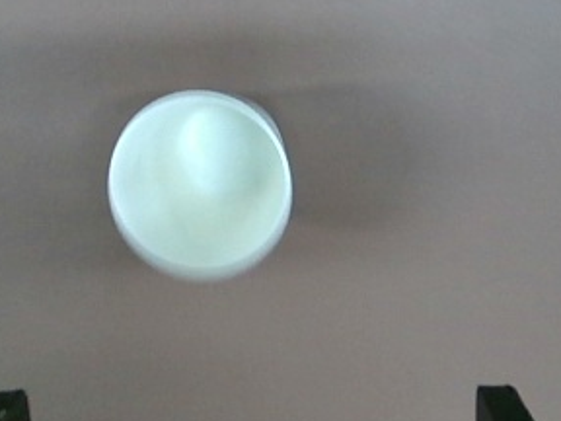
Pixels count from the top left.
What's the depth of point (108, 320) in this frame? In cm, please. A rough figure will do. 41 cm
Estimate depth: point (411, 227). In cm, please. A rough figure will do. 39 cm
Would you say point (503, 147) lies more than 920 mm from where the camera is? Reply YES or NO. NO
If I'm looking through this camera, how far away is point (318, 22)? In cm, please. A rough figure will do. 37 cm
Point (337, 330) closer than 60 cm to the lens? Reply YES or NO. YES
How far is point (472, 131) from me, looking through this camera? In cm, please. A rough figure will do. 37 cm
